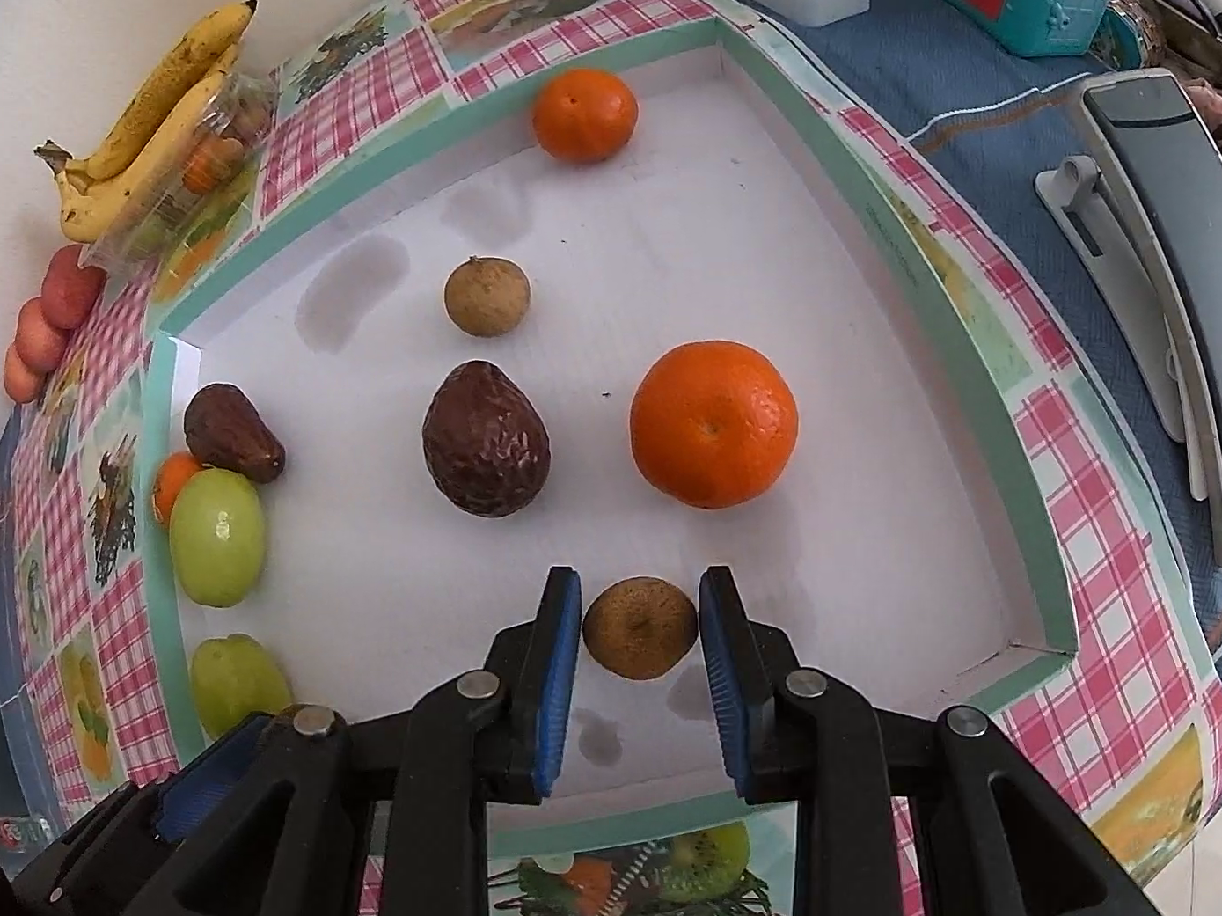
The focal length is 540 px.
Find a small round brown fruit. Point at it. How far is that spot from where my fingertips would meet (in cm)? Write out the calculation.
Where the fingertips would meet: at (639, 593), depth ≈ 12.9 cm
Small round brown fruit: at (639, 628), depth ≈ 11.2 cm
Ahead = object depth − fingertip depth = 11.2 − 12.9 = -1.7 cm
Right of the fingertips ≈ 0.0 cm
Down from the fingertips ≈ 0.3 cm
Straight-line distance = √(ahead² + right² + down²) = √((-1.7)² + 0.0² + 0.3²) = 1.7 cm
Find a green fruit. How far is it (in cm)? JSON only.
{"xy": [219, 521], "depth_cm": 14.0}
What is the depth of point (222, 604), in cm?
14.3
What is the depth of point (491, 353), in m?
0.164
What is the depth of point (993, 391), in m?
0.103
